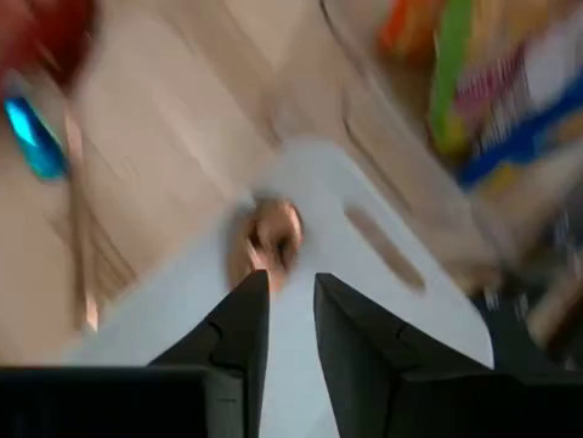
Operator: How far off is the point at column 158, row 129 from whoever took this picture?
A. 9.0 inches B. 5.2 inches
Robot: A.
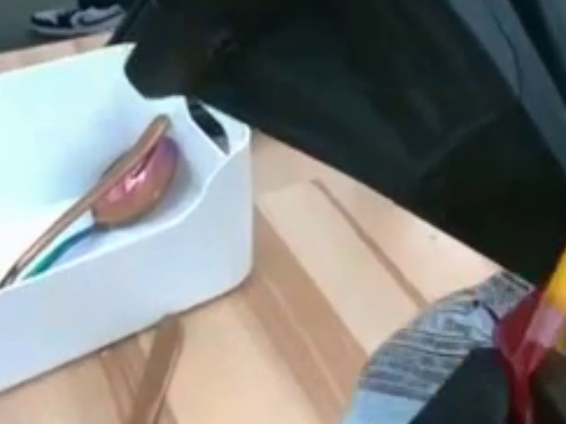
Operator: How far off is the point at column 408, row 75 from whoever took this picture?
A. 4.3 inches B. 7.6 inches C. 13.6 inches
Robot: A.
